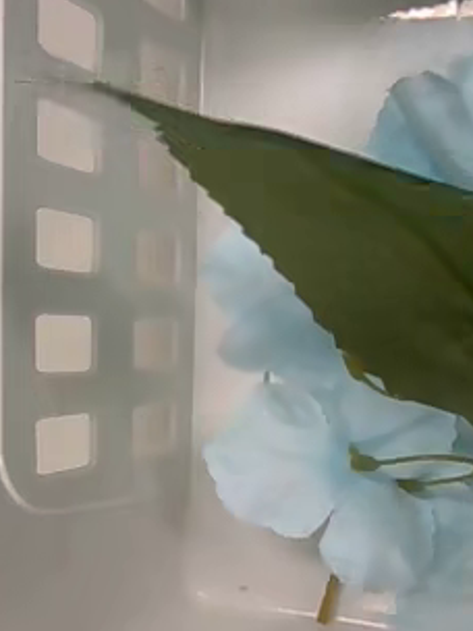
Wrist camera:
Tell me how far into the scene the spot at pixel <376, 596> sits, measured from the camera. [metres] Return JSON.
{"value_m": 0.234}
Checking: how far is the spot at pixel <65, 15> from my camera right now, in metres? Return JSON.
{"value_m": 0.209}
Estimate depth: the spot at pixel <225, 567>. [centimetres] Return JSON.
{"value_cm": 25.0}
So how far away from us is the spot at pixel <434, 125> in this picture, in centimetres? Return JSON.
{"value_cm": 17.4}
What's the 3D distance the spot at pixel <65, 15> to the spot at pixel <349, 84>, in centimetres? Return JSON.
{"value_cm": 8.4}
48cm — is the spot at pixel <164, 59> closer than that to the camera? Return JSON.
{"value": true}
